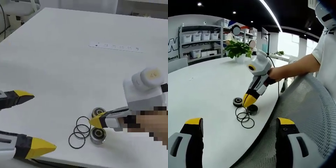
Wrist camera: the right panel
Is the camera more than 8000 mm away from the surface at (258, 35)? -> no
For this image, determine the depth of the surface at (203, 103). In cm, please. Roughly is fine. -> 26 cm or so.
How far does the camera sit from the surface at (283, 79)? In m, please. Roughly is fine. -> The camera is 0.60 m from the surface at (283, 79).
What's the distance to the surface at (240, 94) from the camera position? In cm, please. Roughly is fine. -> Roughly 36 cm from the viewpoint.
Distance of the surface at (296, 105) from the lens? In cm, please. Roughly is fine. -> 22 cm or so.
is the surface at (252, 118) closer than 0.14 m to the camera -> no
